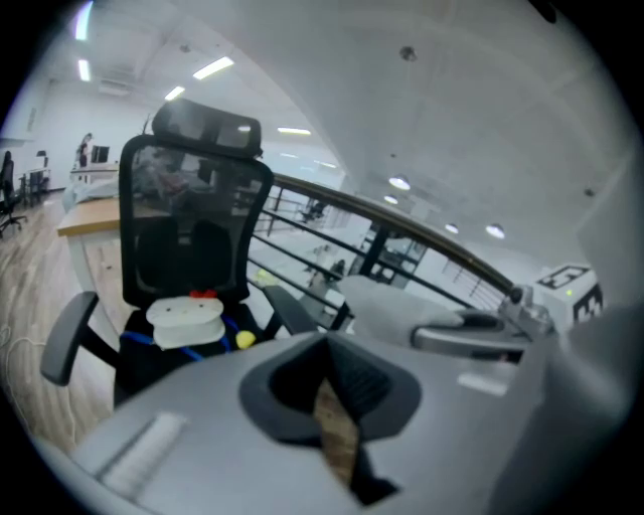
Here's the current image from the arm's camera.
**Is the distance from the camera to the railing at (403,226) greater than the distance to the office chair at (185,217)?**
Yep.

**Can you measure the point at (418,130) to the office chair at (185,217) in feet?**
13.5 ft.

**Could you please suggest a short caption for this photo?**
Mesh office chair beside a railing

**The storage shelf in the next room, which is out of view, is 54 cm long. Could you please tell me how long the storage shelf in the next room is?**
The storage shelf in the next room is 54 cm long.

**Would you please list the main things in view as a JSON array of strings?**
["black mesh office chair", "white object with a red bow on the chair seat", "metal railing", "grey surface", "wood-topped table", "ceiling lights", "wood-look floor", "black-and-white patterned block"]

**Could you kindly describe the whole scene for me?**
This wide-angle view shows a bright indoor workspace with white walls, ceiling lights and a wood-look floor. A black mesh office chair with a white, red-bowed object on its seat stands near a table and a dark railing. A grey surface with a dark, angular object on it fills the foreground.

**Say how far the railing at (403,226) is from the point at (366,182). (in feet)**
15.2 ft.

